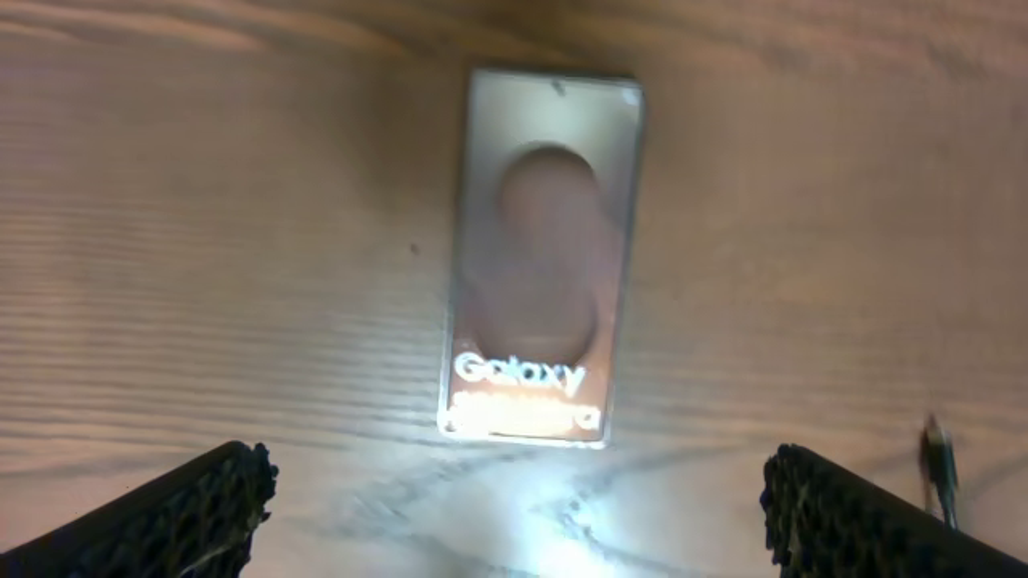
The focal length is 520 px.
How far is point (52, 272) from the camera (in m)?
0.226
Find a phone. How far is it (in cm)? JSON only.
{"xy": [554, 122], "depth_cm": 22.2}
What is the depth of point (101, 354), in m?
0.232
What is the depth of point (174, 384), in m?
0.236
